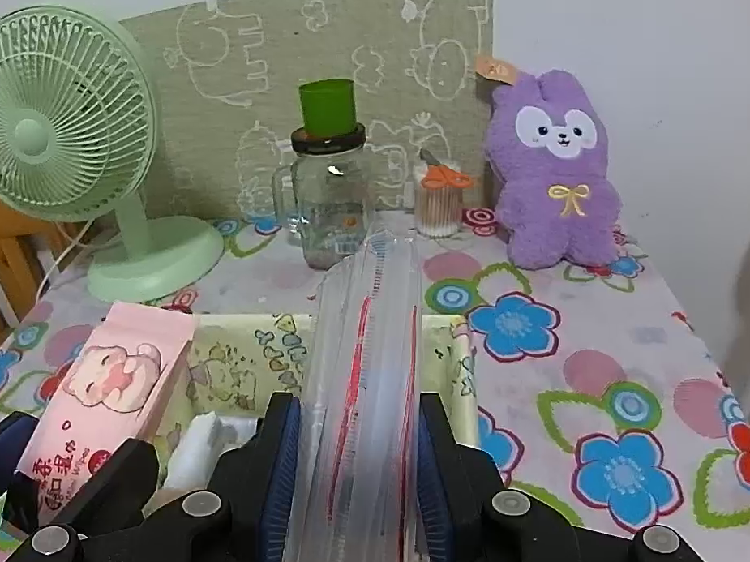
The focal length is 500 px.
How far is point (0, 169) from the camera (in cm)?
37.5
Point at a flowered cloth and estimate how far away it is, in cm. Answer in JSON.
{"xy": [607, 409], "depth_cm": 32.6}
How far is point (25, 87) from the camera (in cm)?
32.9
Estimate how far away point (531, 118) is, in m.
0.478
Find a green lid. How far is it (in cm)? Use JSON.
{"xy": [323, 99], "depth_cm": 43.2}
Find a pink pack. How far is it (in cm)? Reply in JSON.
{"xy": [116, 388], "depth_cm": 14.1}
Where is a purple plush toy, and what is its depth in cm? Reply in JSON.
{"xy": [544, 143], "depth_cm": 46.7}
